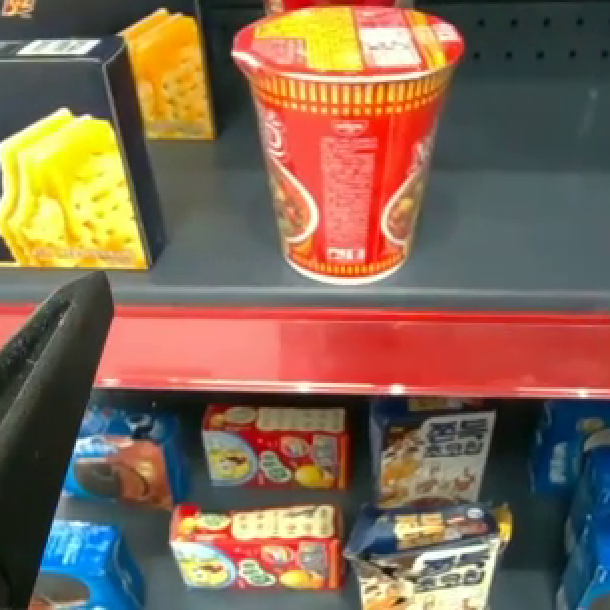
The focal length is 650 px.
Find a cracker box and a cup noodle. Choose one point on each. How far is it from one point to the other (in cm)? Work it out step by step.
Cracker box: pixel (262, 547), depth ≈ 53.5 cm
Cup noodle: pixel (345, 66), depth ≈ 22.7 cm
Offset in the image plane ≈ 27.3 cm
Depth offset = 53.5 − 22.7 = 30.8 cm
Straight-line distance = √(offset in the image plane² + depth offset²) = √(27.3² + 30.8²) = 41.2 cm
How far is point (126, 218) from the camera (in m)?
0.278
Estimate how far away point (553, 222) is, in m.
0.328
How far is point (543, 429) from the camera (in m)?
0.626
